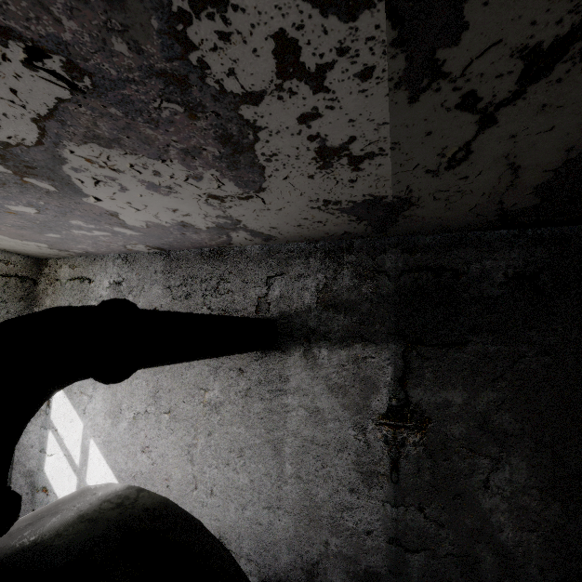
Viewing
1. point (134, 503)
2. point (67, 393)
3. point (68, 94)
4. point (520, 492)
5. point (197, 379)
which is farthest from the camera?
point (67, 393)

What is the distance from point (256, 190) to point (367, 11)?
7.13 feet

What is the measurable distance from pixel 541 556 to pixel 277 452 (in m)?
3.86

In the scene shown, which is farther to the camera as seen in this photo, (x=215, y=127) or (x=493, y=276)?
(x=493, y=276)

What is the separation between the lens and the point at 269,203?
385 centimetres

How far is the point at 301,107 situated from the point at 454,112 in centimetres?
110

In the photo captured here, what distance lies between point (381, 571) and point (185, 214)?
241 inches

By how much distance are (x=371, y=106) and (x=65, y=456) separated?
29.9 feet

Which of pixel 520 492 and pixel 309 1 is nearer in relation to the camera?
pixel 309 1

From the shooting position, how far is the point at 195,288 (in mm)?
6272

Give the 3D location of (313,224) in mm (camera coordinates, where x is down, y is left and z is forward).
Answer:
(-1028, -354, 4594)

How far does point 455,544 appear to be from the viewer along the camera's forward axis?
4240mm

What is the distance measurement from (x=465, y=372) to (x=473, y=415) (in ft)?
2.01

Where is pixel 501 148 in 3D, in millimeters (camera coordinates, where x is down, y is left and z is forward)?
(-1216, -1794, 2525)

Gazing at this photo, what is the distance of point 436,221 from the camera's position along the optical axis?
4.28 m

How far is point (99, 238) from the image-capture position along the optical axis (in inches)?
231

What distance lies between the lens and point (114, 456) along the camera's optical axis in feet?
21.2

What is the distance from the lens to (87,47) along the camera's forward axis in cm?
174

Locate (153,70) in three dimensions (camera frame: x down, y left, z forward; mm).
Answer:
(-1389, 861, 1880)

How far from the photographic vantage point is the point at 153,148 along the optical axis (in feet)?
8.95

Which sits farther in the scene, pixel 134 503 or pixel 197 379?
pixel 197 379

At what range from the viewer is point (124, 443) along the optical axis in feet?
21.0

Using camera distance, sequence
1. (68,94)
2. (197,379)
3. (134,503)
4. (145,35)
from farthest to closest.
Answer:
(197,379)
(134,503)
(68,94)
(145,35)
